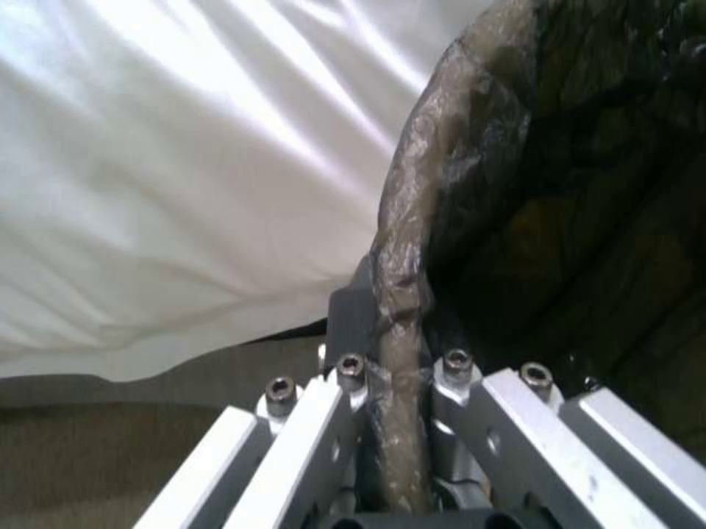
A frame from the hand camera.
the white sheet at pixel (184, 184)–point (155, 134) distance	2.6 centimetres
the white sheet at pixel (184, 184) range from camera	22.3 centimetres
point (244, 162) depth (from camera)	21.9 centimetres
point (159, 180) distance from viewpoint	22.0 centimetres
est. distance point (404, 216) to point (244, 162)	14.0 centimetres
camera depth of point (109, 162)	21.2 centimetres
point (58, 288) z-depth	25.4 centimetres
